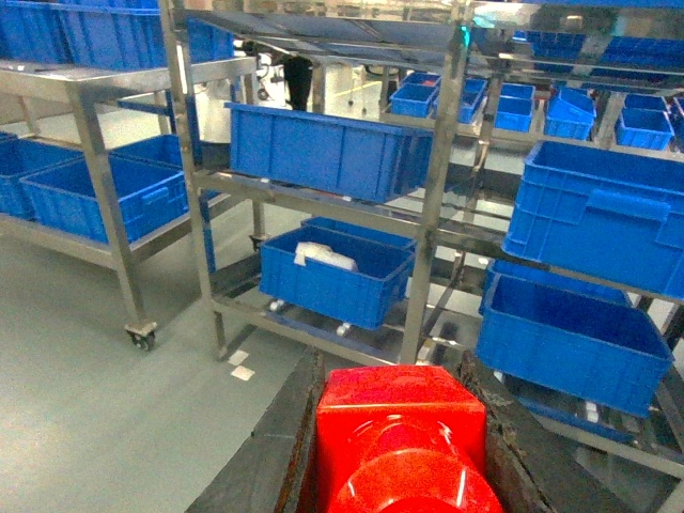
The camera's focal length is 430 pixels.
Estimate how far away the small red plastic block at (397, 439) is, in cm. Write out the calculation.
Real size ≈ 2.9 cm
Opposite edges: (317, 439), (484, 439)
Size in the image = 484 - 317 = 167 px
Depth = focal length * real size / size in the image = 430 * 2.9 / 167 = 7.5 cm
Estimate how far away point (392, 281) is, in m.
1.239
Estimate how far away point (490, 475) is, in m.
0.069
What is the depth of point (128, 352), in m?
1.497
